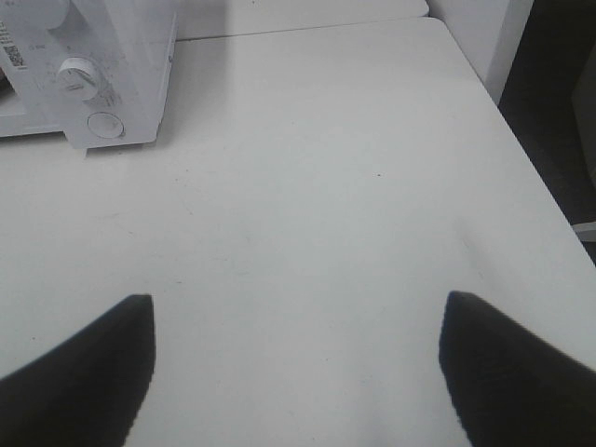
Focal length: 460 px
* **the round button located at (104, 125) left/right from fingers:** 19.6 cm left
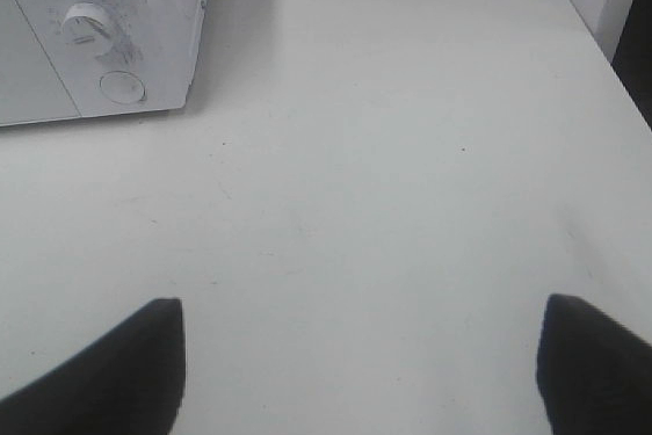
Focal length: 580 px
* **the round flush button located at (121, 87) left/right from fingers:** 19.6 cm left
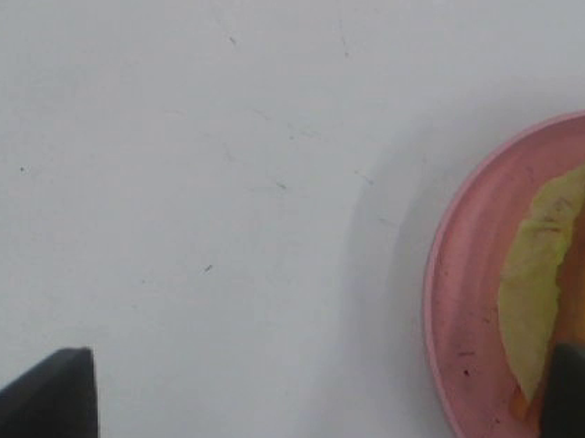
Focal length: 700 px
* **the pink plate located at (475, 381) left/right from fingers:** 7.6 cm right
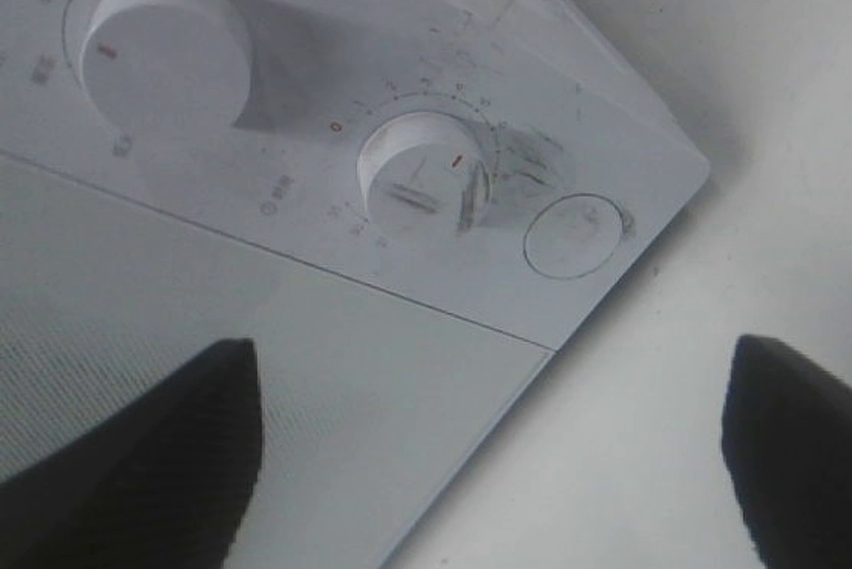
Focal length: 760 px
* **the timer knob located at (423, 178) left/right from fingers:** 1.7 cm left
